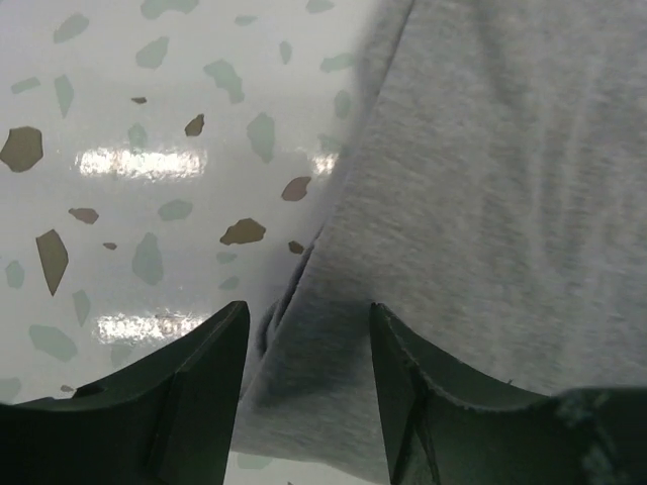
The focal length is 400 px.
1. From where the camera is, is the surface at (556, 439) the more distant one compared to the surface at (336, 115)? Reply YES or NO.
NO
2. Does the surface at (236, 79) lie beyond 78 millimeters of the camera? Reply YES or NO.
YES
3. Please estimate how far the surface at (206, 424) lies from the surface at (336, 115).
about 126 millimeters
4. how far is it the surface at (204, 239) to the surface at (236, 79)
about 67 millimeters
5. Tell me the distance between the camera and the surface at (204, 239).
about 167 millimeters
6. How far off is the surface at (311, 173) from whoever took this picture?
about 168 millimeters
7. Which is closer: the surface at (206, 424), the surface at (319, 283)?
the surface at (206, 424)
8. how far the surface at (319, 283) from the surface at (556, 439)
about 112 millimeters
